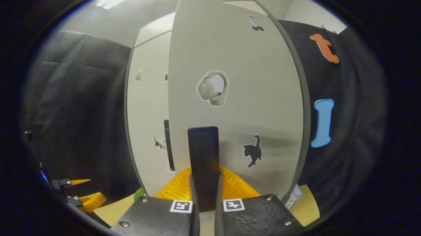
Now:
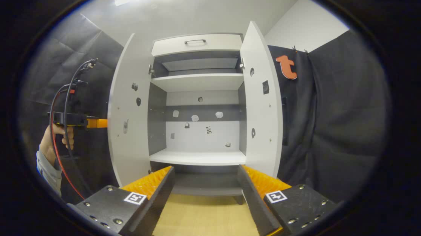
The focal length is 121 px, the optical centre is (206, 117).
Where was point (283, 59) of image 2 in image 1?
[318, 38]
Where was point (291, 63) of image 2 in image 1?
[328, 43]
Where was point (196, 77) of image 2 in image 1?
hidden
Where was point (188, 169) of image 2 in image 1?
hidden
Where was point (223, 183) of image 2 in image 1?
hidden
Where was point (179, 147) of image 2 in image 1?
hidden
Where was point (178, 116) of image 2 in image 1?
hidden
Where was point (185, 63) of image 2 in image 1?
hidden
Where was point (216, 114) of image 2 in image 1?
hidden
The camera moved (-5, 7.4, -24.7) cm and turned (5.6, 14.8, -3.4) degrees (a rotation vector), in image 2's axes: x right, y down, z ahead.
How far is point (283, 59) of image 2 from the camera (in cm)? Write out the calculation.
Match in image 1: (318, 38)
Lens distortion: too large to triangulate
Depth ≈ 78.4 cm
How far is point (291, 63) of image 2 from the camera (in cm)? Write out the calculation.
Match in image 1: (328, 43)
Lens distortion: too large to triangulate
Depth ≈ 76.5 cm
